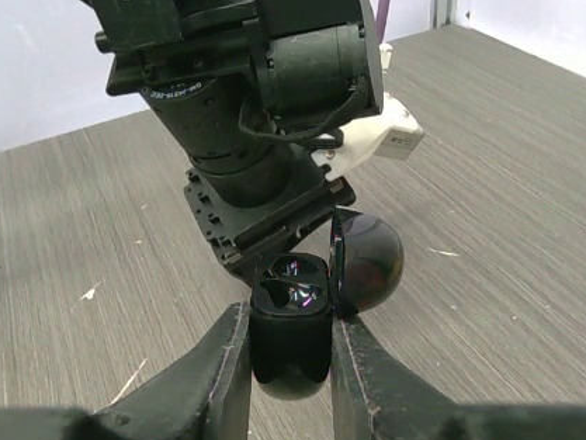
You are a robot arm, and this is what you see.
| straight-line distance the spot at pixel <280, 0> to the spot at pixel <51, 312> (cm) | 31.7 |
| Euclidean the spot at pixel <245, 349>–the spot at pixel <263, 72> (cm) | 17.2 |
| the spot at pixel <51, 312> z distance from camera (cm) | 43.9 |
| estimated depth of the spot at pixel <263, 72> (cm) | 26.2 |
| the spot at pixel <245, 349> or the spot at pixel <280, 0> farther away | spot at pixel <280, 0> |
| the spot at pixel <108, 118> ↔ the spot at pixel <193, 316> distance (cm) | 45.4 |
